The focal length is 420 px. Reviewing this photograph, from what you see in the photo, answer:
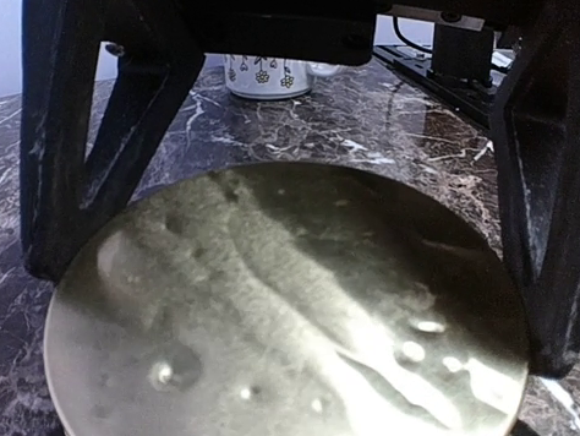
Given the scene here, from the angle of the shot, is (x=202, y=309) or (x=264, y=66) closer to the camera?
(x=202, y=309)

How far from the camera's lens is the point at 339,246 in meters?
0.075

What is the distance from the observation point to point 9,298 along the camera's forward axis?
0.157 m

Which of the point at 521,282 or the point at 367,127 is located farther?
the point at 367,127

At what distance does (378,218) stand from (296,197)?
1.7cm

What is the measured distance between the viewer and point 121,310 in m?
0.063

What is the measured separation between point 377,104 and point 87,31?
1.033 feet

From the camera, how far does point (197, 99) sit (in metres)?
0.367

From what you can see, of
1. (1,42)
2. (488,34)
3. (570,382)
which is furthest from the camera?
(1,42)

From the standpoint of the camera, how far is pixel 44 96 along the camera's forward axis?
6.0 centimetres

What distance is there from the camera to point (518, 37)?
0.306 feet

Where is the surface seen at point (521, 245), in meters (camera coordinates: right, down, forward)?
(0.045, 0.006, 0.074)

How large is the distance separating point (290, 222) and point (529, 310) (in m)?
0.047

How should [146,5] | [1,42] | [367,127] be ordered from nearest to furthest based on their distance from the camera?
1. [146,5]
2. [367,127]
3. [1,42]

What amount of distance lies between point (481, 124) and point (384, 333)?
30.5 centimetres

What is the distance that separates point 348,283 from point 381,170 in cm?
19.3

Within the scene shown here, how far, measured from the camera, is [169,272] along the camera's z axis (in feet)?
0.229

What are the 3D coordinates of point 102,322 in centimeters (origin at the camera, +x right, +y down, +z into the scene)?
(-3.0, 1.7, 6.1)

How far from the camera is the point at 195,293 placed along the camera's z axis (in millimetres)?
67

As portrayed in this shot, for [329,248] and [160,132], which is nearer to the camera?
[329,248]

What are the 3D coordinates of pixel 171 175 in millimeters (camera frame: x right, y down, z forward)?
(-72, -25, 250)

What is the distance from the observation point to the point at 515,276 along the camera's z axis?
0.074 metres
